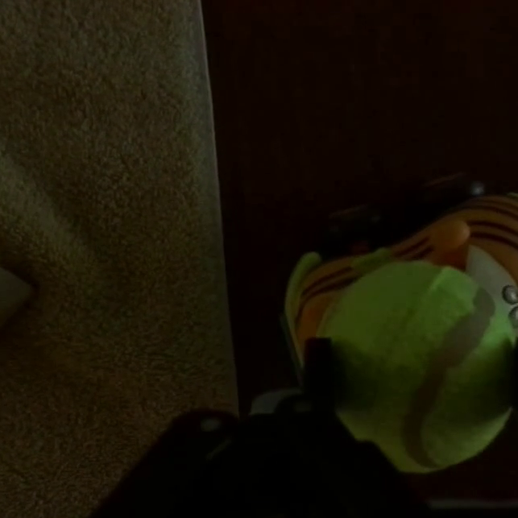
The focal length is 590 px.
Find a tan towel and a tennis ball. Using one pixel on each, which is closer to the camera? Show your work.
Tan towel: at (6, 118), depth ~ 24.2 cm
Tennis ball: at (417, 329), depth ~ 15.8 cm
Compare the depths: 15.8 < 24.2
Closer to the camera: tennis ball
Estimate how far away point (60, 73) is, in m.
0.24
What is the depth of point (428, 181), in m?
0.27
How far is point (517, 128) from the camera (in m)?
0.27
